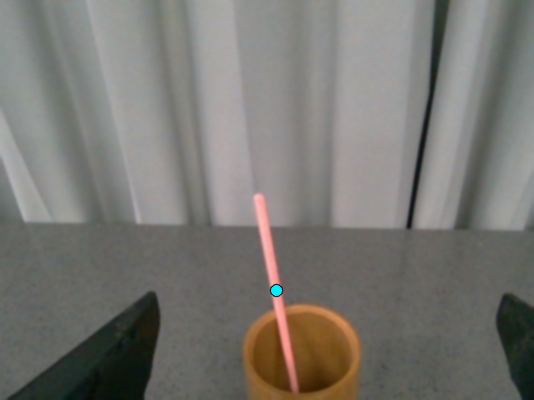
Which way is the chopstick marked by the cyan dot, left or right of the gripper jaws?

left

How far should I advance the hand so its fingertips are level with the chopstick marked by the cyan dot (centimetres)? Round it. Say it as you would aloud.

sixteen centimetres

